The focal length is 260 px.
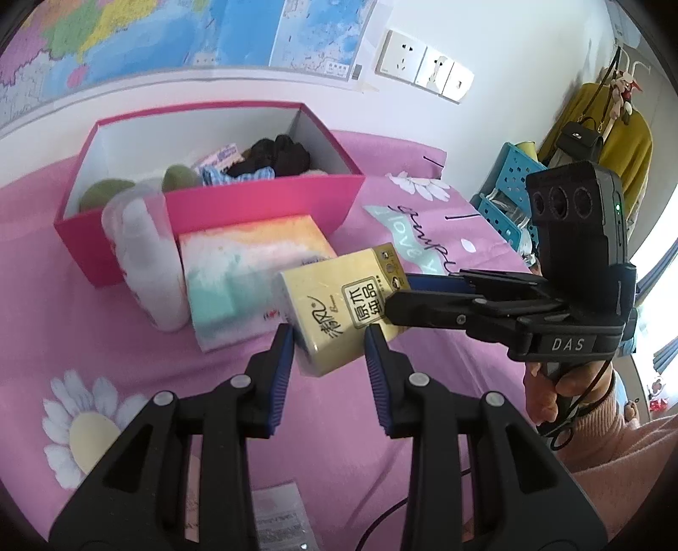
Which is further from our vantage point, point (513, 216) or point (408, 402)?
point (513, 216)

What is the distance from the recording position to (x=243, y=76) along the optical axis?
270 millimetres

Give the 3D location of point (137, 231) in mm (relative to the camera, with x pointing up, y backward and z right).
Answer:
(20, -118, -108)

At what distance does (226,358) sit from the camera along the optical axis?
184 millimetres

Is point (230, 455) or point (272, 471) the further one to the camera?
point (272, 471)

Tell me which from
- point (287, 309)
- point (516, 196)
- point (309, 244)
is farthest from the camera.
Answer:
point (516, 196)

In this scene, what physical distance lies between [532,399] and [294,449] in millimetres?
196

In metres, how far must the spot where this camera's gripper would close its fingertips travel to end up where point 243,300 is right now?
0.067

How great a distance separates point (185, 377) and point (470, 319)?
195mm

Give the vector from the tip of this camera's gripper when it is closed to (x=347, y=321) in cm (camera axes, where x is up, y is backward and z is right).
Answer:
(0.9, 1.1, 0.9)

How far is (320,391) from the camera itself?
7.49 inches

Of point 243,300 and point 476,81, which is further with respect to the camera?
point 476,81

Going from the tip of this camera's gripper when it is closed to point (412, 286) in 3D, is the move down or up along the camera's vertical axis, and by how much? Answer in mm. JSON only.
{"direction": "up", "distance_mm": 22}

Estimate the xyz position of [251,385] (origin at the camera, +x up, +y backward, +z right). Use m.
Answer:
(-0.038, -0.075, -0.024)

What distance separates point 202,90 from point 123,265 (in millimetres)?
276

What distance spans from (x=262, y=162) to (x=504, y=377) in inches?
15.01

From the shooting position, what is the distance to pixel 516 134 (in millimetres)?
610

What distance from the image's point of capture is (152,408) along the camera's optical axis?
0.186 ft

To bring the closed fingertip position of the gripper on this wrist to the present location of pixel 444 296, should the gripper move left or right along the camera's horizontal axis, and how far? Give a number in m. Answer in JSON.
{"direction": "right", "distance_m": 0.058}

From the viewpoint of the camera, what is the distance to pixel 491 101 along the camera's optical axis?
46.4 centimetres

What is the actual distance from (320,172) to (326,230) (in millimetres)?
65

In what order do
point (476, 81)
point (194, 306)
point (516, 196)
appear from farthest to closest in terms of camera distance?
point (516, 196)
point (476, 81)
point (194, 306)

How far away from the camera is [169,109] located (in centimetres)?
22.4

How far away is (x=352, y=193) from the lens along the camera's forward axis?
250 millimetres

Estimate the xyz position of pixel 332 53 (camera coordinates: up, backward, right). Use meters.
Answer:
(0.313, -0.289, 0.006)

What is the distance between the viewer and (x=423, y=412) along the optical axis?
6.4cm
